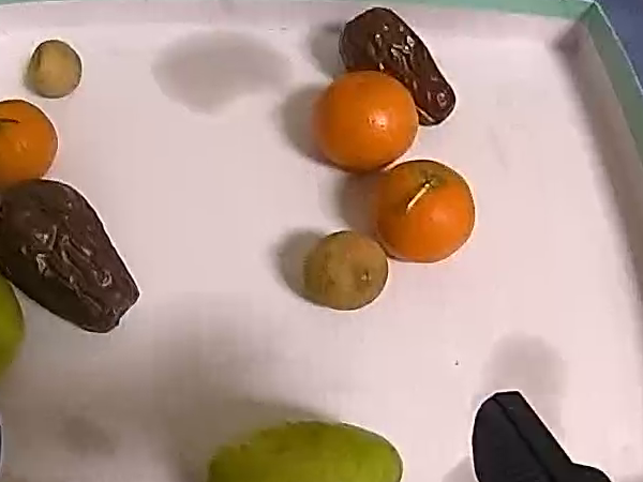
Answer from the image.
width of the wrinkled brown date at (53,245) in scene ... 3 centimeters.
the white tray observed depth ... 21 centimeters.
physical length of the wrinkled brown date at (53,245) ... 5 centimeters.
